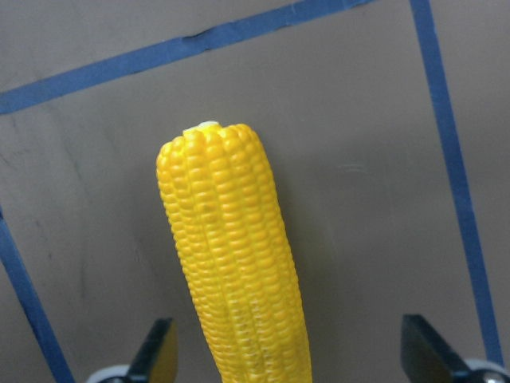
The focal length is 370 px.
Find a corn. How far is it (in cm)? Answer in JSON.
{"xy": [215, 175], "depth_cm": 14.5}
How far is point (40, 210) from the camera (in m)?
0.188
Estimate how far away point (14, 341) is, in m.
0.198
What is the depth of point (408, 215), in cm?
20.1
